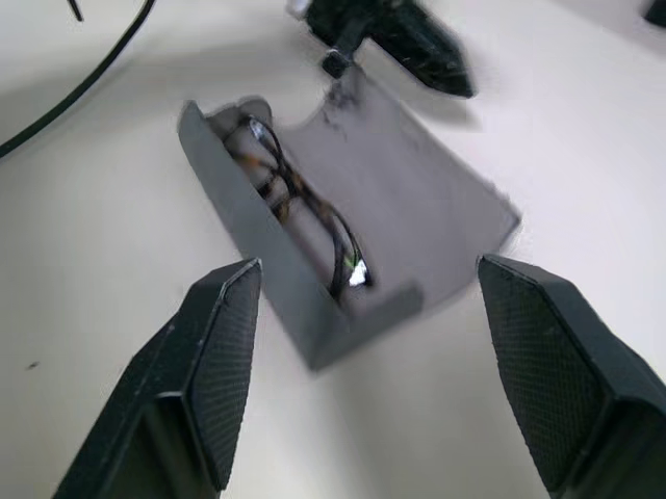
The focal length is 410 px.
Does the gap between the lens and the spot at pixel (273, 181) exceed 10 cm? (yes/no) Yes
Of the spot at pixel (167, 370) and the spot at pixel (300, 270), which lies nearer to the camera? The spot at pixel (167, 370)
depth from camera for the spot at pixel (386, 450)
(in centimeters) 15.0 cm
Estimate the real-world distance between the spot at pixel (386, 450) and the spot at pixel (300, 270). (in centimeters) 7.5 cm
